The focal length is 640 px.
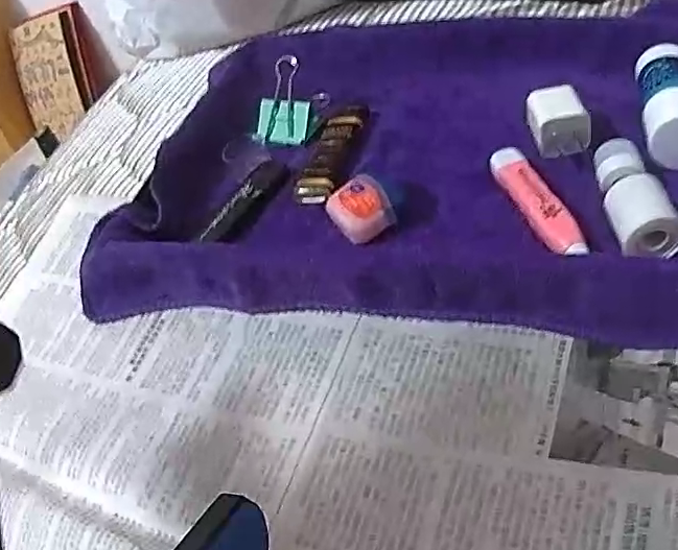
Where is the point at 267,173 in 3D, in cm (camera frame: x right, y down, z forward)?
(-4.3, -5.8, 37.4)

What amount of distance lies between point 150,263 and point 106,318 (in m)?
0.056

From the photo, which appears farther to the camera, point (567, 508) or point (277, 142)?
point (277, 142)

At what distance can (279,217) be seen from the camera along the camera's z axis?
14.10 inches

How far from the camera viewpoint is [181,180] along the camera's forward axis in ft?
1.269

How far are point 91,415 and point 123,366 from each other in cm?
3.2

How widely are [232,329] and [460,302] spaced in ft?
0.397

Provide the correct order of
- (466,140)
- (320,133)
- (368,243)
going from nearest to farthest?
1. (368,243)
2. (466,140)
3. (320,133)

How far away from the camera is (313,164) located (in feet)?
1.197

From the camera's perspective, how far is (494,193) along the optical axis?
0.319 m

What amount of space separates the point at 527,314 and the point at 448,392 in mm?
46

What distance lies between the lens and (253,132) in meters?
0.426

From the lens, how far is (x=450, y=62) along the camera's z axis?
1.316 ft

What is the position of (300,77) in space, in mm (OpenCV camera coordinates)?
(-33, -137, 440)

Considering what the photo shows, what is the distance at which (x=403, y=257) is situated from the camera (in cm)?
26.4

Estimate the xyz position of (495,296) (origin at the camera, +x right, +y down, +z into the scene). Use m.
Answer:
(0.064, 0.009, 0.257)

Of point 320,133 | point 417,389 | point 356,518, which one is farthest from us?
point 320,133

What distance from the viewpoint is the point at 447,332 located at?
0.279m

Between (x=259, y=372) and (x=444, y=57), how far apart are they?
23.6 centimetres

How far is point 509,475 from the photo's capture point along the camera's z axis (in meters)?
0.225

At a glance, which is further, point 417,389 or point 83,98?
point 83,98

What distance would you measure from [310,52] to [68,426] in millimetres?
286
